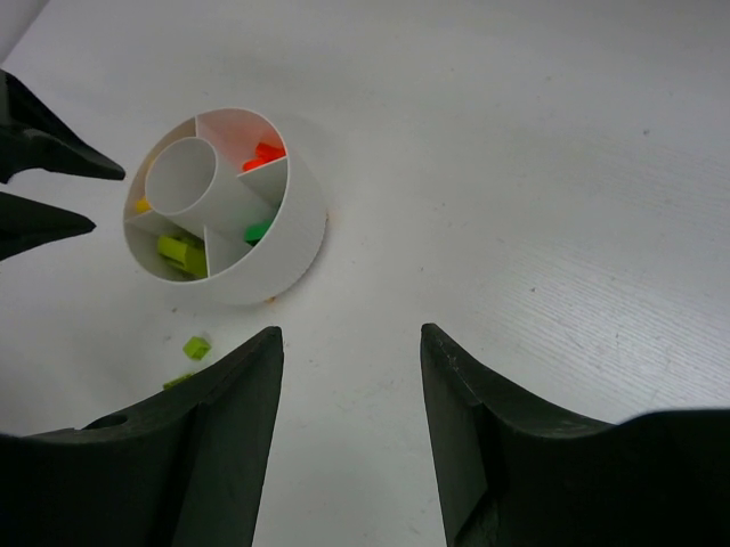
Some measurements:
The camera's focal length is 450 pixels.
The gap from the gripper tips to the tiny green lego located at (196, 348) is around twenty-nine centimetres.
